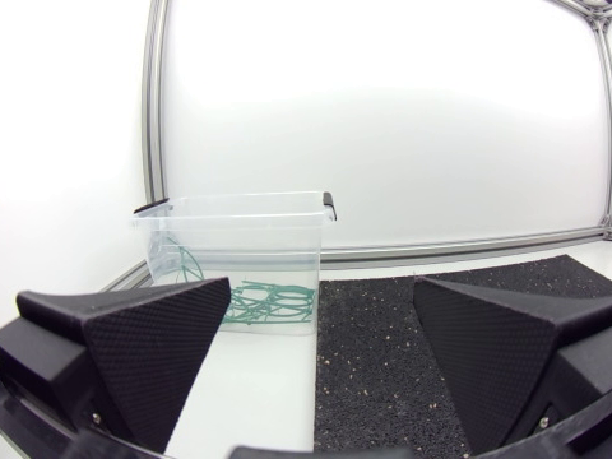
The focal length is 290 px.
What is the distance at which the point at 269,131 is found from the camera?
23.18 inches

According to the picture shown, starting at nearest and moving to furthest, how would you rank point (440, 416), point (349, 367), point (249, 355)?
point (440, 416)
point (349, 367)
point (249, 355)

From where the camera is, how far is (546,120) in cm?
52.8

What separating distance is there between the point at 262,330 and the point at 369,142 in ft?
1.406

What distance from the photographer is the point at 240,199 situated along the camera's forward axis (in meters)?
0.498

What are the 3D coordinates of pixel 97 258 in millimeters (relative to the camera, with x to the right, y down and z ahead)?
(-378, 59, 424)

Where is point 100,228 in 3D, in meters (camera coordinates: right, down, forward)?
(-0.379, 0.007, 0.434)

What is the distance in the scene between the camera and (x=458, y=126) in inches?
21.99

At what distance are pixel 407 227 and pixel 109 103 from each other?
0.688 metres

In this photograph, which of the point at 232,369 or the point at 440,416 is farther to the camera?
the point at 232,369

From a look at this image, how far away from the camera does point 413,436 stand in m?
0.192

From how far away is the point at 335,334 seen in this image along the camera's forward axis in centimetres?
36.2

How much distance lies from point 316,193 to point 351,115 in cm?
21.1

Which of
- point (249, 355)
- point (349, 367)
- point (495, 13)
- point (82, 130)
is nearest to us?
point (349, 367)

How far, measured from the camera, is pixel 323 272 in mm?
598

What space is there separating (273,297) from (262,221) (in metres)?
0.110

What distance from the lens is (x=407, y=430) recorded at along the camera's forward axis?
20.1 centimetres

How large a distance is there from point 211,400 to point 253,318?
0.466ft

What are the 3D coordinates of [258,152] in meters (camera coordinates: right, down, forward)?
(-0.104, -0.165, 0.601)

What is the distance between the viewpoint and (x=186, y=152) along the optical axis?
60.9cm

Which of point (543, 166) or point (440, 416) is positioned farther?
point (543, 166)

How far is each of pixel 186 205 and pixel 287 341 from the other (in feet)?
1.000

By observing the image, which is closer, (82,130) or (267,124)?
(82,130)
